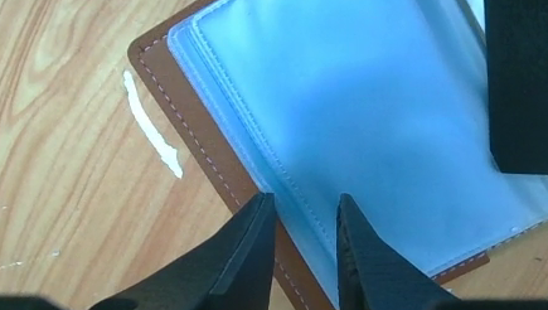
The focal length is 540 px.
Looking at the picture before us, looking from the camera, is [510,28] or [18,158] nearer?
[510,28]

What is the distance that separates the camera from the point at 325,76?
0.469 ft

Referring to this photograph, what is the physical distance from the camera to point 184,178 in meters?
0.164

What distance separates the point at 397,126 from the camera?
144mm

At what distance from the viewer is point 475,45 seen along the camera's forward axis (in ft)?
0.450

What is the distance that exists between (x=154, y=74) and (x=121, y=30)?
0.016 m

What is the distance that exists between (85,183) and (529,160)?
0.420ft

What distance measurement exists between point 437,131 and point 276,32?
51mm

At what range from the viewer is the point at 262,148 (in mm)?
152

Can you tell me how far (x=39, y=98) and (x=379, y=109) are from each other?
0.327 feet

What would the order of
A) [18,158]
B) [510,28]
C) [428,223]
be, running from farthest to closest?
1. [18,158]
2. [428,223]
3. [510,28]

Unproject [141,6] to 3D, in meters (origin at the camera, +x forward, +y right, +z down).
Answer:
(0.155, -0.037, -0.042)

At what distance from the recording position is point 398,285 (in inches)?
3.25

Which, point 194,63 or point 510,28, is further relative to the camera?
point 194,63

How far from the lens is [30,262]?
0.585ft

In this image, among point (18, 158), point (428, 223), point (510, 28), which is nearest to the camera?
point (510, 28)

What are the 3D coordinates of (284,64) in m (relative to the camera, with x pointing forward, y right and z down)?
(0.144, 0.003, -0.024)

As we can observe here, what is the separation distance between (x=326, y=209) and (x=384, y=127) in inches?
1.12

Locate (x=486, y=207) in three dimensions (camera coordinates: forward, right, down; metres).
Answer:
(0.146, 0.059, 0.014)

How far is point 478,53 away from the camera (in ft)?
0.451

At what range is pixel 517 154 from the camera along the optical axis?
0.138 m

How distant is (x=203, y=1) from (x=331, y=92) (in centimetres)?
4.4

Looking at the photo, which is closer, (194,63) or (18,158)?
(194,63)
